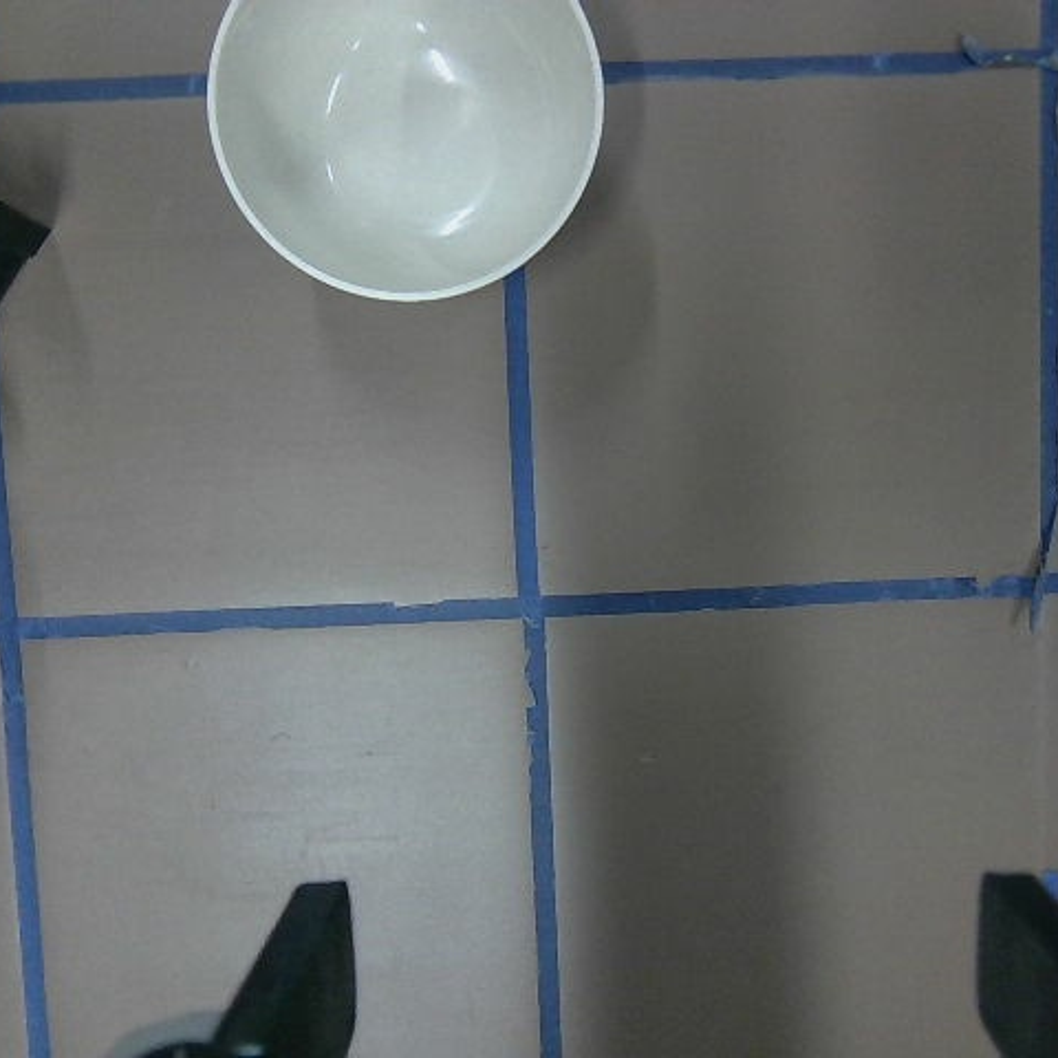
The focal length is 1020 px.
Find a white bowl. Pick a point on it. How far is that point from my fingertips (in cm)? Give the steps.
Where the fingertips would meet: at (658, 899), depth ≈ 16.0 cm
White bowl: at (404, 142), depth ≈ 44.5 cm
Forward = object depth - fingertip depth = 44.5 - 16.0 = 28.5 cm
Right of the fingertips ≈ -8.8 cm
Down from the fingertips ≈ -22.8 cm
Distance = √(forward² + right² + down²) = √(28.5² + (-8.8)² + (-22.8)²) = 37.5 cm
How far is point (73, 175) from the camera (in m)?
0.451
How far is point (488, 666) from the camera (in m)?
0.471
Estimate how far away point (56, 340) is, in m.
0.456
